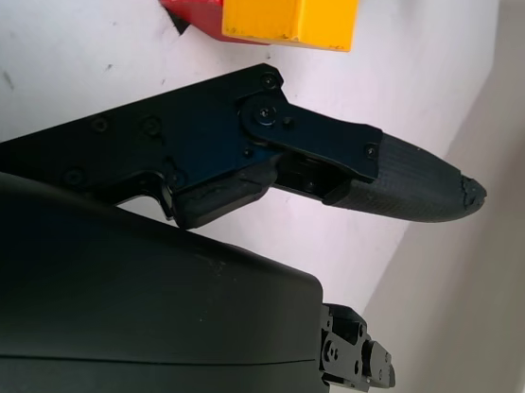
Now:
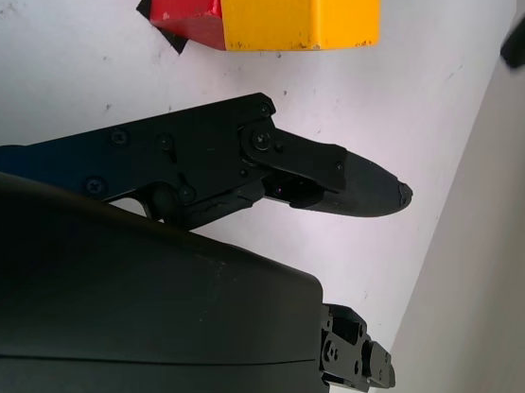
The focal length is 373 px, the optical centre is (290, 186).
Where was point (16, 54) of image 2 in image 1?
[39, 4]
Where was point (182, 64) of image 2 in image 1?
[181, 44]
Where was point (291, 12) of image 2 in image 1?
[280, 8]
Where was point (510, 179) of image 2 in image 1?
[472, 218]
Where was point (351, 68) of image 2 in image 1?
[334, 82]
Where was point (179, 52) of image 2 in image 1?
[180, 33]
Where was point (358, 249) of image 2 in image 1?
[319, 254]
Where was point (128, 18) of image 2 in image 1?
out of view
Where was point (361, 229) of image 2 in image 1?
[324, 234]
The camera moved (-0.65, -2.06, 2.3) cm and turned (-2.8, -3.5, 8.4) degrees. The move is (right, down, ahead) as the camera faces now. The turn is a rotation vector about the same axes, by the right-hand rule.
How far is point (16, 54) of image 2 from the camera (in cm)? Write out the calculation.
In image 1: (39, 4)
Lens distortion: small
Corrected for the turn = (39, 4) rotated by (2.8, 3.5, -8.4) degrees = (41, 26)
Shift in y = 26 - 54 = -28 px
Pixels from centre = 26 - 186 = -160 px
Depth = (focal length · move down - pixels from centre · move ahead) / shift = (373 · (-2.06) - (-160) · 2.3) / (-28) = (-768.38 - (-368)) / (-28) = -400.38 / (-28) = 14.3 cm
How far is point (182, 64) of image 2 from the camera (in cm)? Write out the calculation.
In image 1: (181, 44)
Lens distortion: small
Corrected for the turn = (181, 44) rotated by (2.8, 3.5, -8.4) degrees = (183, 41)
Shift in y = 41 - 64 = -23 px
Pixels from centre = 41 - 186 = -145 px
Depth = (focal length · move down - pixels from centre · move ahead) / shift = (373 · (-2.06) - (-145) · 2.3) / (-23) = (-768.38 - (-333.5)) / (-23) = -434.88 / (-23) = 18.9 cm
